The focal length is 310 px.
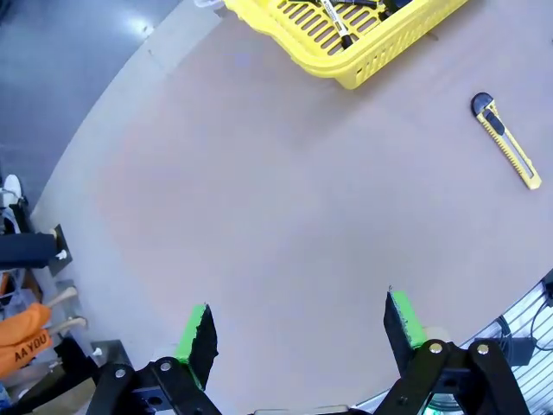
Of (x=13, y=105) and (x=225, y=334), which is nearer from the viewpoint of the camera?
(x=225, y=334)

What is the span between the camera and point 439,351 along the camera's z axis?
0.303ft

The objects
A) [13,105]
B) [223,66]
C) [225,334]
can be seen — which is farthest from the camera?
[13,105]

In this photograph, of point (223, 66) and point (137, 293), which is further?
point (137, 293)

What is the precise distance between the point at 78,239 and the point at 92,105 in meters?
0.872

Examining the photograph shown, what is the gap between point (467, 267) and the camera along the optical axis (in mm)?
350

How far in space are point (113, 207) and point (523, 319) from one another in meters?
0.810

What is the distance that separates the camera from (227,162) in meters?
0.440

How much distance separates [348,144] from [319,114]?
0.056m

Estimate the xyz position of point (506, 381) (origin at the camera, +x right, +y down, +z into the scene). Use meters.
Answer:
(0.077, 0.057, 0.071)

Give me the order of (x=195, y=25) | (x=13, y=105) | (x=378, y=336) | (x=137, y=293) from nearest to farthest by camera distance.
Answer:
(x=378, y=336)
(x=195, y=25)
(x=137, y=293)
(x=13, y=105)

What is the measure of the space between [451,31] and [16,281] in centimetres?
315.7

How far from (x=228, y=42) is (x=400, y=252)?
0.389 metres

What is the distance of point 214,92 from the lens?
438 millimetres

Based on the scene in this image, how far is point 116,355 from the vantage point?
1.773m

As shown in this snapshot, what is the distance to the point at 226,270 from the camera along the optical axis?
45.5cm

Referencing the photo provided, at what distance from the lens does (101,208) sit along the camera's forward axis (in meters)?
0.532

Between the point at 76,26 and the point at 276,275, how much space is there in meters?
2.492

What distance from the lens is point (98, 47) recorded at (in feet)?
5.436

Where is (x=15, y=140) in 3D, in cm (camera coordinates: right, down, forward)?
(-232.3, -62.5, 205.3)

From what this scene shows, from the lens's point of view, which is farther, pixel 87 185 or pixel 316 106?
pixel 87 185

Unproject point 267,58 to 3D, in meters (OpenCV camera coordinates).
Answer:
(-0.010, -0.216, 0.409)

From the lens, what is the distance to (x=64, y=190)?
180.8 centimetres
